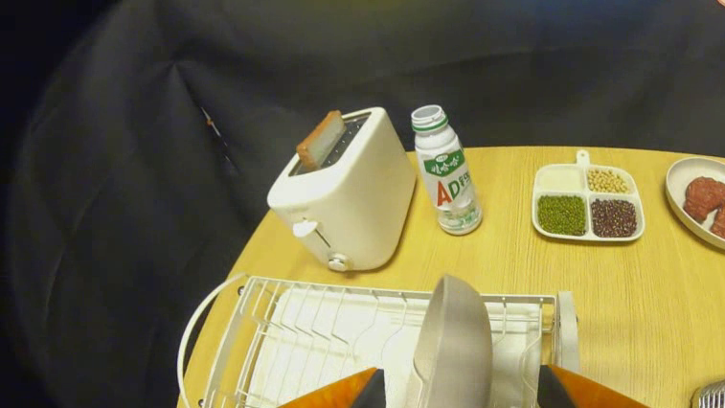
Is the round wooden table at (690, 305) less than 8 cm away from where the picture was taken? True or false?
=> False.
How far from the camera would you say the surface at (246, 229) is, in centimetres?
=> 93.8 cm.
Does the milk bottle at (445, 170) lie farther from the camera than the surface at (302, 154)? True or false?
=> False.
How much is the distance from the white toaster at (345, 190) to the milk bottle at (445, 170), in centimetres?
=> 11.2 cm.
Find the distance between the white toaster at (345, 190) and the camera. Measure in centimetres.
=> 34.7 cm.
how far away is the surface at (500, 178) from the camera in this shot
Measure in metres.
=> 0.466 m.
